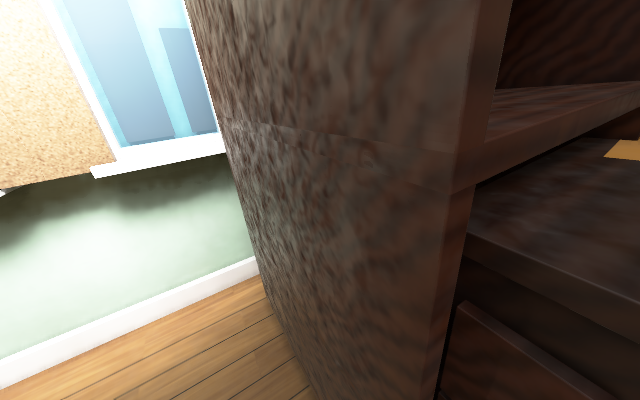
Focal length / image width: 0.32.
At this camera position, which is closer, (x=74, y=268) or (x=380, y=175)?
(x=380, y=175)

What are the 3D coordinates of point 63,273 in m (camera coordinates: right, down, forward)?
(-1.125, 0.322, 1.005)

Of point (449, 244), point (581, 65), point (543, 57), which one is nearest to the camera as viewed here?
point (449, 244)

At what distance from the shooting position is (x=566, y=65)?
461 mm

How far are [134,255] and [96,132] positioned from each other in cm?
60.9

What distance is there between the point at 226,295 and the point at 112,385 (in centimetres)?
54.6

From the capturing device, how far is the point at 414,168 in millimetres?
160

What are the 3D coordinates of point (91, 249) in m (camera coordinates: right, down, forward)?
(-1.025, 0.222, 1.028)

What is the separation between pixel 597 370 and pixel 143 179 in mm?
1359

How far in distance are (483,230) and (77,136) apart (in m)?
1.174

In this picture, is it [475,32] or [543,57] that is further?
[543,57]

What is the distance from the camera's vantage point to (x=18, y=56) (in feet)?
2.219

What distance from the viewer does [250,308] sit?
48.98 inches

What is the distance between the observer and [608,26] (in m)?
0.406

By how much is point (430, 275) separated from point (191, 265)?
1400 mm

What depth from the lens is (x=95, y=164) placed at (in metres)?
0.837

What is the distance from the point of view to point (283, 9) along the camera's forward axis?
0.244m

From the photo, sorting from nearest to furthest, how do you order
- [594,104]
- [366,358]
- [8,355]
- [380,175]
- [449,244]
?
[449,244]
[380,175]
[594,104]
[366,358]
[8,355]

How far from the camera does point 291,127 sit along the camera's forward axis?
1.037ft

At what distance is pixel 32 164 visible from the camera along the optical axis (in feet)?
2.489

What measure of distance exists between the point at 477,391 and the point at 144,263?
4.567ft

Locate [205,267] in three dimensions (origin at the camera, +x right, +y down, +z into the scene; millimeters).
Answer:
(-662, 391, 1326)

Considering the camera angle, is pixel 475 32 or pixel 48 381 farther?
pixel 48 381
